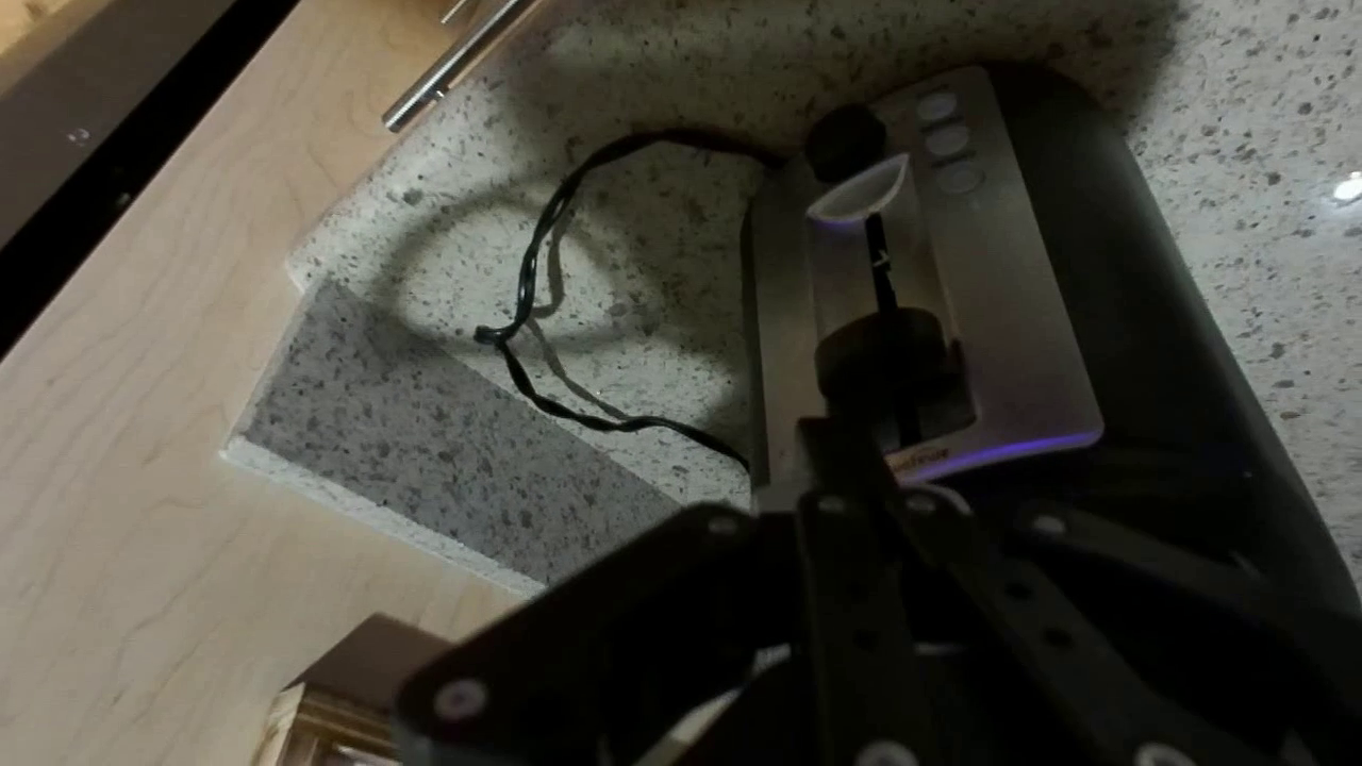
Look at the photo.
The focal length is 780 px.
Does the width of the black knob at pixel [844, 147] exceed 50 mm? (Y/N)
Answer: N
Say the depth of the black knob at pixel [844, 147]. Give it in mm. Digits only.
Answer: 274
